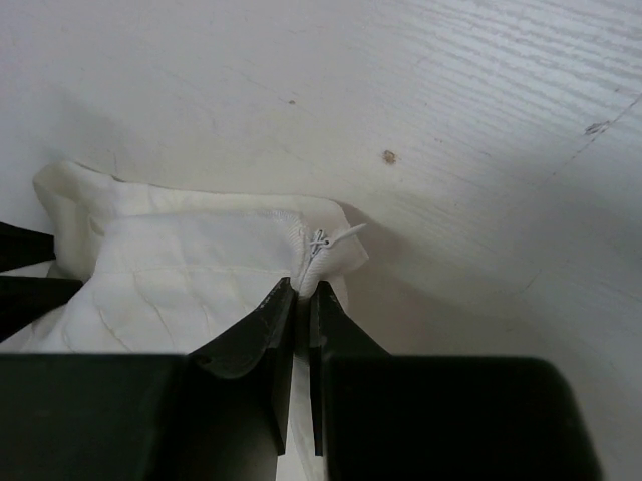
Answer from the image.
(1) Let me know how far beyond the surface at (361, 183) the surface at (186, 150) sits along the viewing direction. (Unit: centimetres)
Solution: 5.1 centimeters
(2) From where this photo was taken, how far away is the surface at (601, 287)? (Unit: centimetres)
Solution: 14.0 centimeters
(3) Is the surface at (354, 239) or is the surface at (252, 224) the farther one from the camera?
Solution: the surface at (252, 224)
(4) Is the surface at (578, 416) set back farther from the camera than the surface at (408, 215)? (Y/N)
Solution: N
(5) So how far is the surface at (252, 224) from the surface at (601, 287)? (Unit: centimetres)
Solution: 15.8 centimeters
